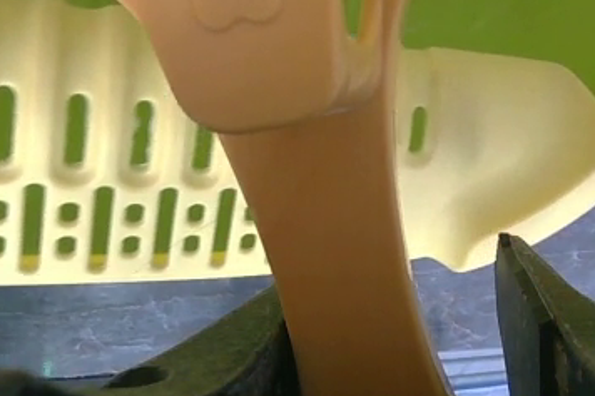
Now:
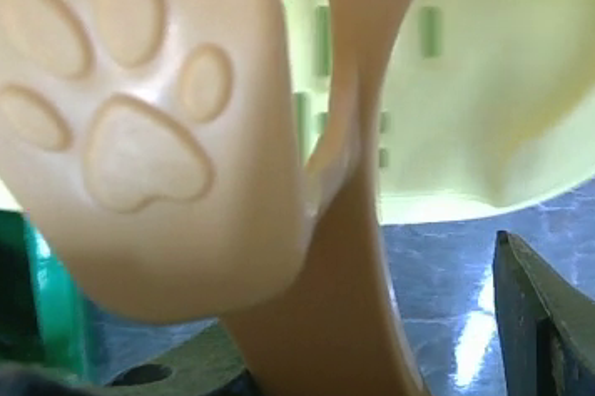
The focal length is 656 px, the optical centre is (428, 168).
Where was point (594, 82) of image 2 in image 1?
[560, 188]
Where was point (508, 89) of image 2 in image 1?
[481, 182]
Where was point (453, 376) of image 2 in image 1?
hidden
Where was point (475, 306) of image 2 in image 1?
hidden
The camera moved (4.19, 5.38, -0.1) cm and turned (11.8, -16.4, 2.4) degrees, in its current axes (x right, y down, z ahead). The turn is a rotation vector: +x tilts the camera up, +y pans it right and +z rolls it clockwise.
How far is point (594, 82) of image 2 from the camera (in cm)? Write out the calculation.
Same point in image 1: (560, 188)
Lens distortion: small
Corrected for the turn = (560, 188) rotated by (-11.8, 16.4, -2.4) degrees = (786, 326)
Parallax in y = 326 - 82 = 244 px
Pixels from centre = 326 - 168 = 158 px
Depth = (focal length * move down - pixels from centre * move ahead) / parallax = (656 * 5.38 - 158 * (-0.1)) / 244 = (3529.28 - (-15.8)) / 244 = 3545.08 / 244 = 14.5 cm
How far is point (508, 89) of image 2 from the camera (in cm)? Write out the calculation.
Same point in image 1: (481, 182)
Lens distortion: small
Corrected for the turn = (481, 182) rotated by (-11.8, 16.4, -2.4) degrees = (689, 320)
Parallax in y = 320 - 89 = 231 px
Pixels from centre = 320 - 168 = 152 px
Depth = (focal length * move down - pixels from centre * move ahead) / parallax = (656 * 5.38 - 152 * (-0.1)) / 231 = (3529.28 - (-15.2)) / 231 = 3544.48 / 231 = 15.3 cm
